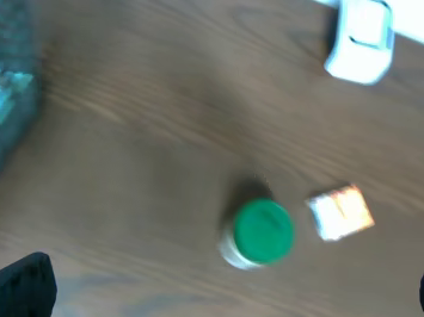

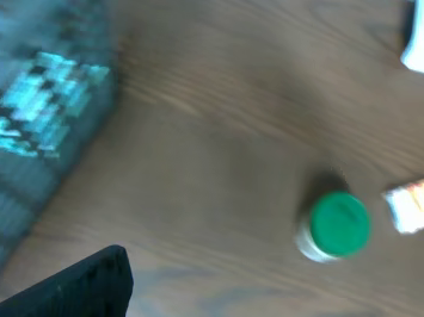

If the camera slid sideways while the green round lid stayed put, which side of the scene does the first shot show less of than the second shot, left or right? left
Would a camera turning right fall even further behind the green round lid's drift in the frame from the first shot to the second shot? no
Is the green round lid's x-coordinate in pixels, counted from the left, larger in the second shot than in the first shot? yes
